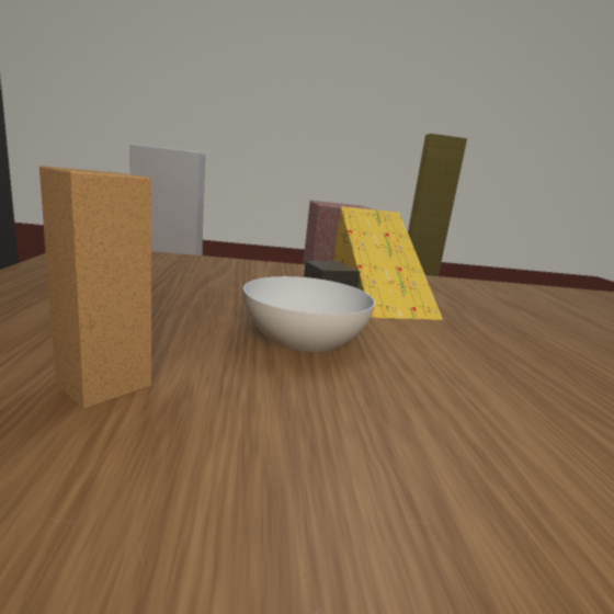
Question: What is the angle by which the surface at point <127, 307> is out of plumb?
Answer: 0°.

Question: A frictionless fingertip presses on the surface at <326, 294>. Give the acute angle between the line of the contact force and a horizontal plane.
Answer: 19°.

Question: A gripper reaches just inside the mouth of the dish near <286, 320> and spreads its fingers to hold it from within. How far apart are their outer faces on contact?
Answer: 12.8 cm.

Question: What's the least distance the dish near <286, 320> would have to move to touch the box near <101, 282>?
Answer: 10.5 cm.

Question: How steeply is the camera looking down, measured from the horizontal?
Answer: 17°.

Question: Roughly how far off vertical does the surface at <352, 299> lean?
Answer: 16°.

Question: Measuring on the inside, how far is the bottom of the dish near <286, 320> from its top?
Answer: 4.3 cm.

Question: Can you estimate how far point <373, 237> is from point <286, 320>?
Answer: 30.0 cm.

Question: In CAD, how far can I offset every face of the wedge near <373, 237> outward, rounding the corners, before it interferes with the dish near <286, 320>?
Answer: 6.4 cm.

